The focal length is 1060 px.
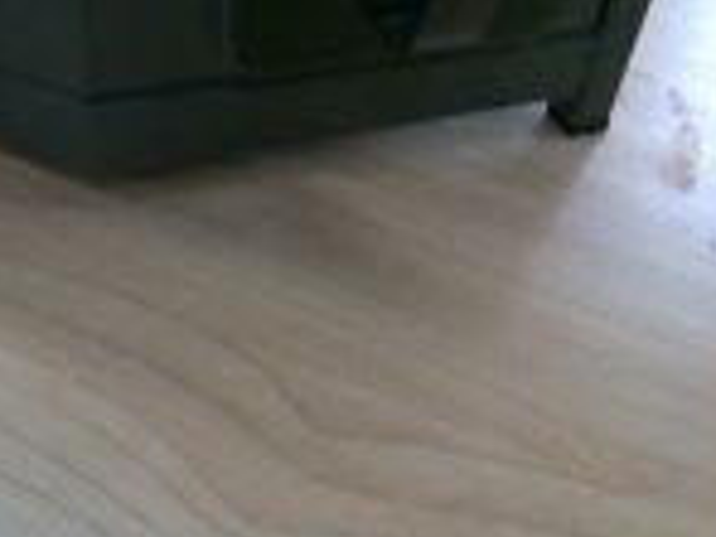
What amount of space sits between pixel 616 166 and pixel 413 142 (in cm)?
4.5

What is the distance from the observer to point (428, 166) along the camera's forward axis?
0.23 metres

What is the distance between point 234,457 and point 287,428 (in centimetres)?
1.1

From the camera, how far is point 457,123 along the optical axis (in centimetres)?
24.6

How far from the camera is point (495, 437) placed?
0.593 feet

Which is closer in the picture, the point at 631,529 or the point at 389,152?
the point at 631,529

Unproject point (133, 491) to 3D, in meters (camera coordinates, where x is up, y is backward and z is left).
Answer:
(-0.035, -0.163, 0.036)

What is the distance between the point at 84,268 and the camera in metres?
0.20

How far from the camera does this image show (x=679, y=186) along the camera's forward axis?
0.24 m

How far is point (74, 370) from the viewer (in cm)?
17.8

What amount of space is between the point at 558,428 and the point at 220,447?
0.06m

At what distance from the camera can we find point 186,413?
0.17 meters

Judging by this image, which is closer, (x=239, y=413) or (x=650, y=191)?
(x=239, y=413)

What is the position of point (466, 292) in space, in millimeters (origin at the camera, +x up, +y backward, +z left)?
(-5, -206, -20)

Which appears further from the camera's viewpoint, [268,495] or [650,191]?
[650,191]

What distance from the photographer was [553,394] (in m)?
0.19

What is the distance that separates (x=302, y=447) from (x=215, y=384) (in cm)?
1.9

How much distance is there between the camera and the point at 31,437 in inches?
6.57

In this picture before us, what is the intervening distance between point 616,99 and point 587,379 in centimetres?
9.4

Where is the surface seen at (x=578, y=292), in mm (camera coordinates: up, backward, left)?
(-5, -210, -42)

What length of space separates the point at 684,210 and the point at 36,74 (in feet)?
0.45
